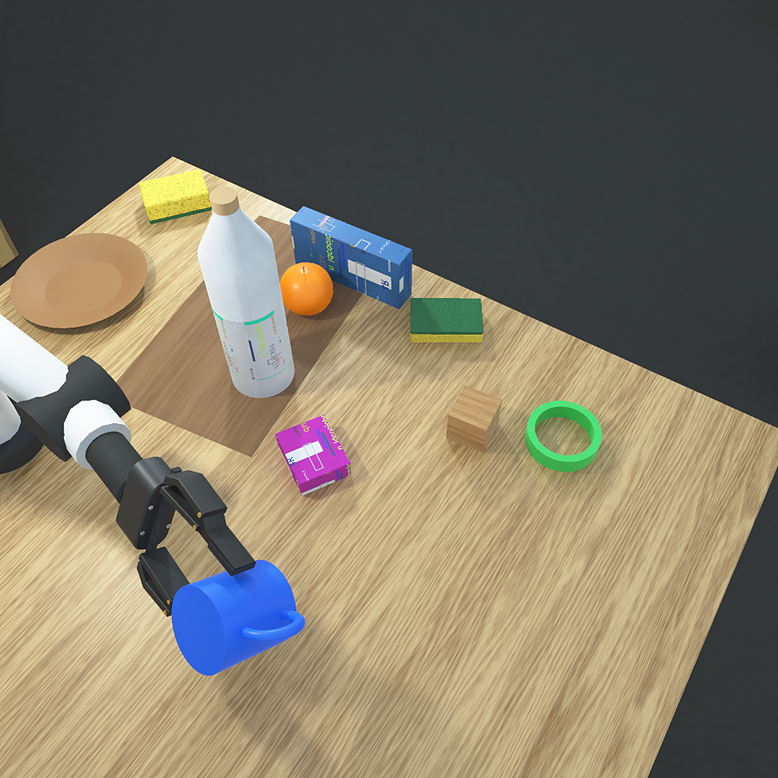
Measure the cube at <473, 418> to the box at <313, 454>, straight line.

20.5 cm

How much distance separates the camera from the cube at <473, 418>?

97.4 cm

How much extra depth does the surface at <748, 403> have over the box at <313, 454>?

95.1 cm

